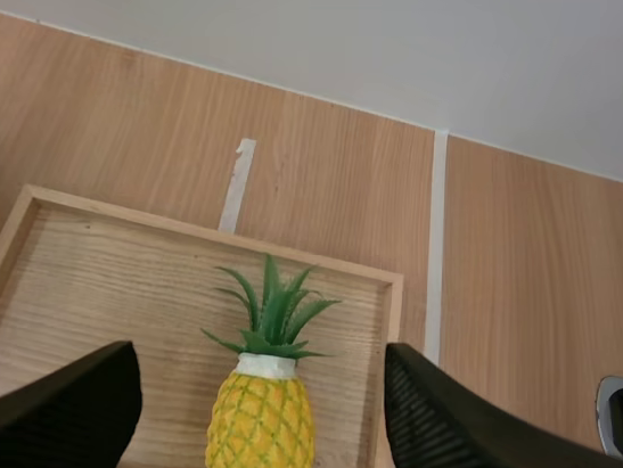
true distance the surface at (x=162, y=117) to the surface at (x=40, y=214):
115mm.
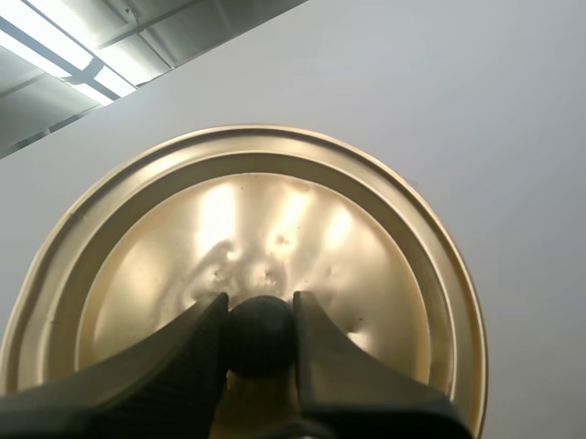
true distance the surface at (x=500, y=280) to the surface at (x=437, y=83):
176mm.
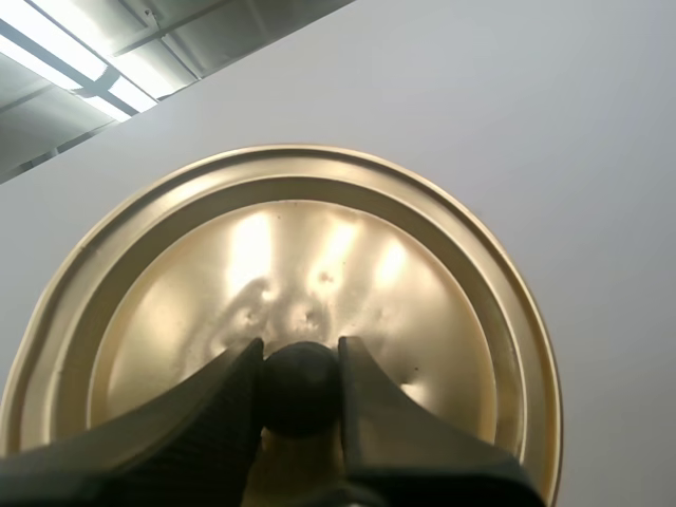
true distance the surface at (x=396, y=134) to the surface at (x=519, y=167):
106mm.
